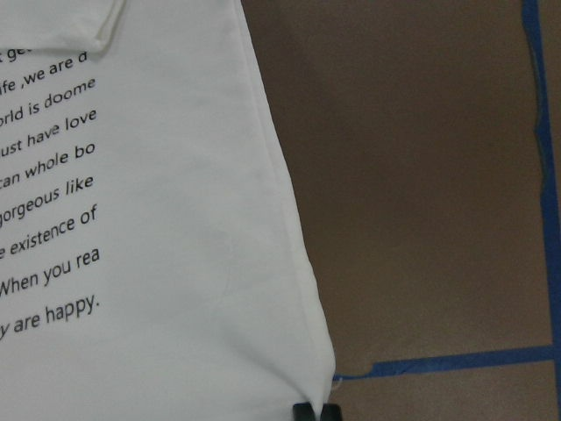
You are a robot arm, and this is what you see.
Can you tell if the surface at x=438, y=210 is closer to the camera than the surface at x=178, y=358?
no
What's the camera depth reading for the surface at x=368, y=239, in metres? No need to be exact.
Relative to the camera, the surface at x=368, y=239 sits at a depth of 0.26 meters.
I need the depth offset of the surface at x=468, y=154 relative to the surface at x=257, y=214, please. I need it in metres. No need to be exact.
Subtracting the depth of the surface at x=257, y=214 from that of the surface at x=468, y=154 gives 0.05 meters.
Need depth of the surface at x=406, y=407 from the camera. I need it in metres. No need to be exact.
Along the camera's viewing axis, the surface at x=406, y=407 is 0.27 meters out.
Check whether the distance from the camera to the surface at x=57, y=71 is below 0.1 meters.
no
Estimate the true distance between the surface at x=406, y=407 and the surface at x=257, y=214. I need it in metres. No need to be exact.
The estimated distance from the surface at x=257, y=214 to the surface at x=406, y=407 is 0.17 meters.
